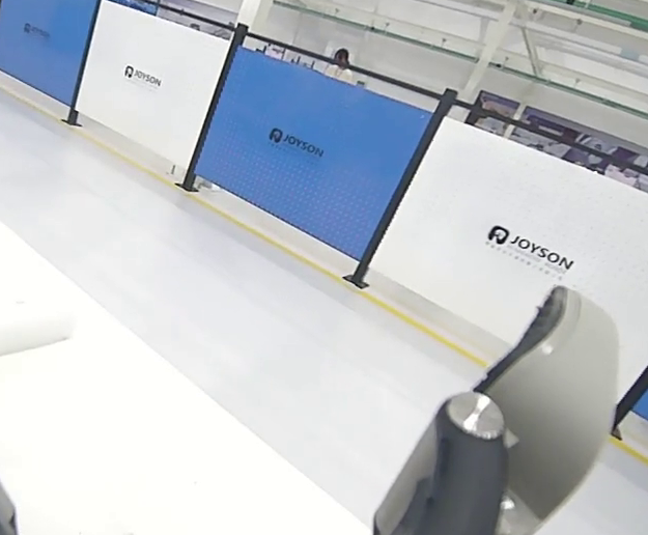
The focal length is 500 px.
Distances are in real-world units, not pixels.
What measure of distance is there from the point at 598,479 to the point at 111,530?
2277 millimetres

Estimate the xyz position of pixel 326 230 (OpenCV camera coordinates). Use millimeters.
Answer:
(-30, -221, 3204)

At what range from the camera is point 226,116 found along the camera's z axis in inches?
133.14

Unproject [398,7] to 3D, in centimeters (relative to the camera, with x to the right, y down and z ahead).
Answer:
(82.0, -303.1, 608.2)

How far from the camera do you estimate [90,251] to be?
6.702 feet

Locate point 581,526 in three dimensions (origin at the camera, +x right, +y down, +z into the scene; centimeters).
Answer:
(83.2, 85.2, 177.2)

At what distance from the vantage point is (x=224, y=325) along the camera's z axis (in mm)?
1971

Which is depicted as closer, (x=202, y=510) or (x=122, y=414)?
(x=202, y=510)

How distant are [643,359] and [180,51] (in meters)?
3.381

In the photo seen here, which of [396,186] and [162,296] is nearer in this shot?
[162,296]

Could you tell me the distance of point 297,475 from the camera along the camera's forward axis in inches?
18.12

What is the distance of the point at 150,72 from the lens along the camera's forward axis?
11.974 feet

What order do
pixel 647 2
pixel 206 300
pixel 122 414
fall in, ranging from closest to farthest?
pixel 122 414 < pixel 206 300 < pixel 647 2

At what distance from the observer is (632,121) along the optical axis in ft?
19.780

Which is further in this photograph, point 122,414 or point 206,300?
point 206,300

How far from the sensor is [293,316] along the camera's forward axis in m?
2.321

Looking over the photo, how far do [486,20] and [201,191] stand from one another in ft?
13.744

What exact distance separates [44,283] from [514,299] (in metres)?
2.680

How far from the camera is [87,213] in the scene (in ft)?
7.864

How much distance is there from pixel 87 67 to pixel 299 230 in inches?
90.76

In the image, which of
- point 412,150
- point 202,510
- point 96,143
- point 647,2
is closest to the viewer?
point 202,510

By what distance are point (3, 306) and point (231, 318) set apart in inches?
64.71

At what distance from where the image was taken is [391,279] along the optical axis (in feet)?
10.302
